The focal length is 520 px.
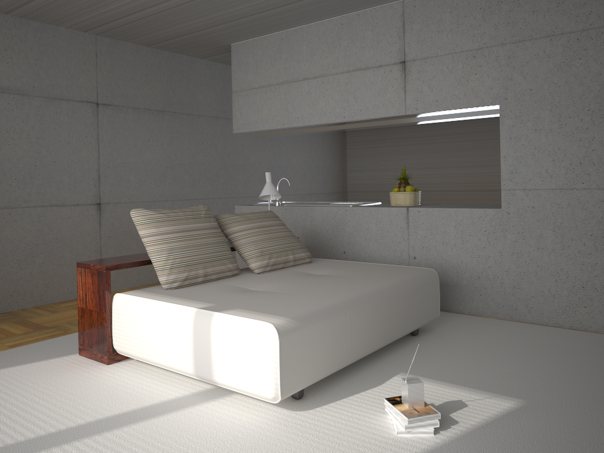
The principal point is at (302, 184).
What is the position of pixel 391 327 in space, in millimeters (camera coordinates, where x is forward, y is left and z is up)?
(3813, -658, -1045)

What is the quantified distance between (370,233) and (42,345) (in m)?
3.26

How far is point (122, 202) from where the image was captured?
6.59 m

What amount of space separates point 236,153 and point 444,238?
4.04m

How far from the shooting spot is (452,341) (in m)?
4.15

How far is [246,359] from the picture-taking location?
294 centimetres

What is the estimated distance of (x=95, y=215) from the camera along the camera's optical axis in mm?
6287

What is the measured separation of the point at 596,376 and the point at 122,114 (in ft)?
18.7

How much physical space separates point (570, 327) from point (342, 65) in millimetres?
3414

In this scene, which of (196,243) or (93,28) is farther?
(93,28)

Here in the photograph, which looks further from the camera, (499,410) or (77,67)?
(77,67)

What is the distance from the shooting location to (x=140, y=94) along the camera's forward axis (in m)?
6.81

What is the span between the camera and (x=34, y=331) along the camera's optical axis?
15.4ft

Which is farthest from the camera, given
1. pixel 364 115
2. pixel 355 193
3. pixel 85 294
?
pixel 355 193

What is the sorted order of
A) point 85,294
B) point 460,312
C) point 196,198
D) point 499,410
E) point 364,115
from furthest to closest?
point 196,198 → point 364,115 → point 460,312 → point 85,294 → point 499,410

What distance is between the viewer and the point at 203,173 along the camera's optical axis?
25.1 ft

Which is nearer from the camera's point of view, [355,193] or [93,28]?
[93,28]

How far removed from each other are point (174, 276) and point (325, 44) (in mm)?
3324

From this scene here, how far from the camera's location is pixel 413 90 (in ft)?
17.3

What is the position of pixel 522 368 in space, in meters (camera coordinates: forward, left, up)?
(3.53, -1.49, -1.24)

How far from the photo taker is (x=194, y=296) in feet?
11.8

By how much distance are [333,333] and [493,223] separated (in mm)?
2305

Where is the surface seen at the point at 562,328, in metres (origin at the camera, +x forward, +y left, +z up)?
(4.43, -2.21, -1.22)
